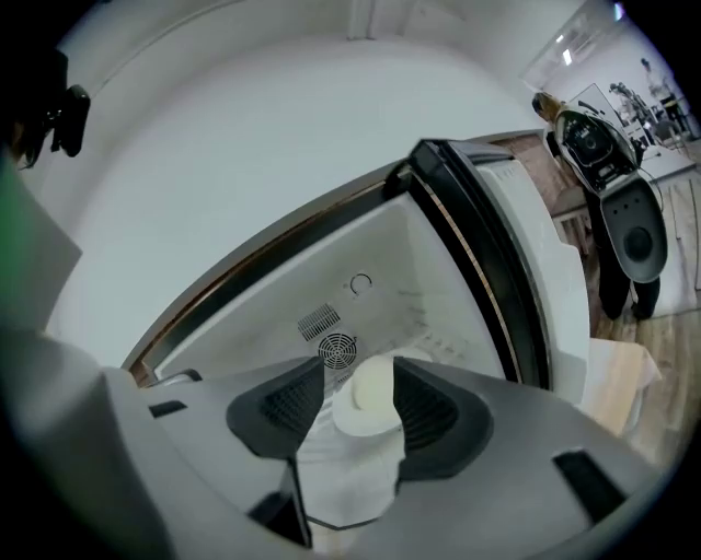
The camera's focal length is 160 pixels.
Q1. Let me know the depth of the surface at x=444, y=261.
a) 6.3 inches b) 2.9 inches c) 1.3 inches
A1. a) 6.3 inches

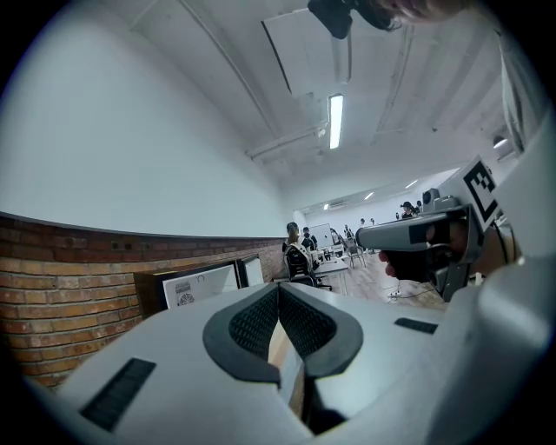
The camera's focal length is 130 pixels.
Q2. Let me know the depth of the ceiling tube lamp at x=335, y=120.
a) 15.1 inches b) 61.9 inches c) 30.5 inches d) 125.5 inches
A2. b) 61.9 inches

